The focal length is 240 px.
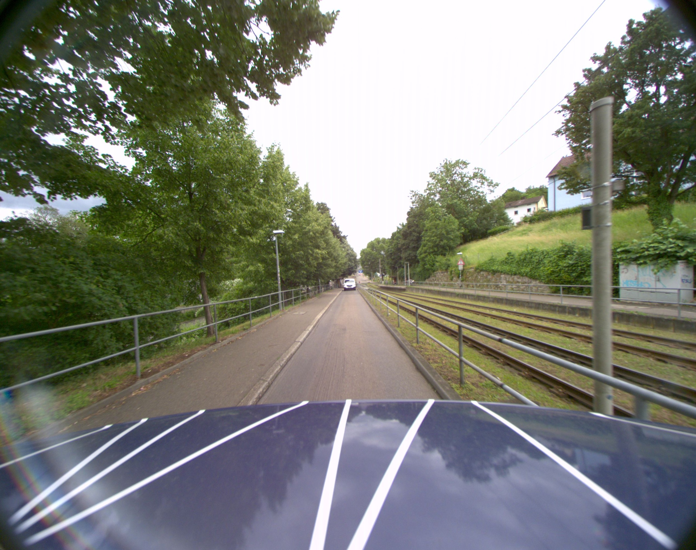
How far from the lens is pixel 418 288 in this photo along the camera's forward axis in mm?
35611

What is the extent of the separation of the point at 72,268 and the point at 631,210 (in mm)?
35370

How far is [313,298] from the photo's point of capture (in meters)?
20.6

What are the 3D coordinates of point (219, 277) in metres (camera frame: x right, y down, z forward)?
(-5.05, -0.02, 9.51)

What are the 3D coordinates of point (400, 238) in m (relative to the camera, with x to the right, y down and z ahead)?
(12.22, -9.34, 58.76)

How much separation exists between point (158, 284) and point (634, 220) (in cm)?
3185

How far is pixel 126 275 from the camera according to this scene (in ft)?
16.6

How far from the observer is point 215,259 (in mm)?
8042

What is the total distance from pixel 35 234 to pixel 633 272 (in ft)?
59.8

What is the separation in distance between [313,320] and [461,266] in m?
22.7

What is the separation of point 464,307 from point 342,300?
9.15 m

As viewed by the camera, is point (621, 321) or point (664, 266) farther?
point (664, 266)

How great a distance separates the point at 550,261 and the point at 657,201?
659 centimetres

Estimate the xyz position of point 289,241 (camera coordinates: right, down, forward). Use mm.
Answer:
(-3759, -2295, 15408)

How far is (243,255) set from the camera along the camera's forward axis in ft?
44.4

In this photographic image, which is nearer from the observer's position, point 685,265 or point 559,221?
point 685,265

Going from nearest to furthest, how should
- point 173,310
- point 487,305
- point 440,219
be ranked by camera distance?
point 173,310, point 487,305, point 440,219

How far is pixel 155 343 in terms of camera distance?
15.3 ft

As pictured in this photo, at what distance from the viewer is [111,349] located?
4.24 m

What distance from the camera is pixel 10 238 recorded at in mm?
3667

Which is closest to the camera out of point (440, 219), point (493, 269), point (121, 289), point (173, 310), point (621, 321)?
point (121, 289)

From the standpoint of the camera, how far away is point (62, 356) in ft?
12.9

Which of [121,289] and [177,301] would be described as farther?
[177,301]
